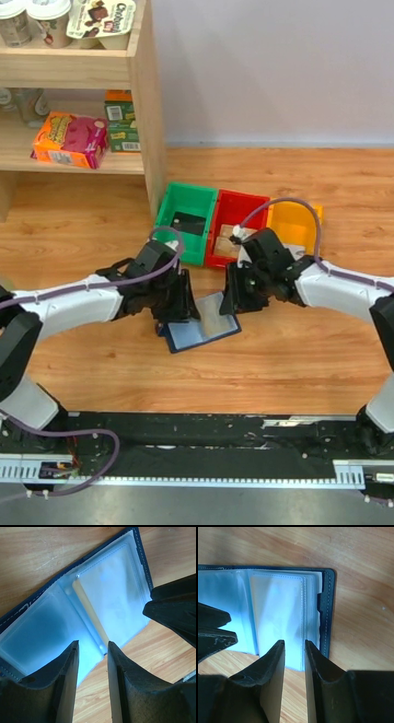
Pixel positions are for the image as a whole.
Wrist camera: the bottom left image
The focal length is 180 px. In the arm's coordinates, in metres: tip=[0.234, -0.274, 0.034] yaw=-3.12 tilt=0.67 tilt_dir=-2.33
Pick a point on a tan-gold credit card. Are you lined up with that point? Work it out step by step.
Tan-gold credit card: pixel (91, 615)
Spot straight below the gripper: (82, 634)
Error right in the picture ≈ 0.007 m
Error up in the picture ≈ 0.018 m
Picture right, in the arm's axes = (cos(yaw), sin(yaw)) = (cos(-3.12), sin(-3.12)) = (-1.000, -0.022)
Picture up, in the arm's axes = (-sin(yaw), cos(yaw)) = (0.022, -1.000)
Move = error right × picture right + error up × picture up = 0.007 × (-1.000, -0.022) + 0.018 × (0.022, -1.000) = (-0.007, -0.018) m
New position = tip + move = (0.234, -0.274) + (-0.007, -0.018) = (0.227, -0.292) m
Length of the move = √((-0.007)² + (-0.018)²) = 0.019 m
Lined up (within 0.02 m)? 0.019 < 0.02, so yes
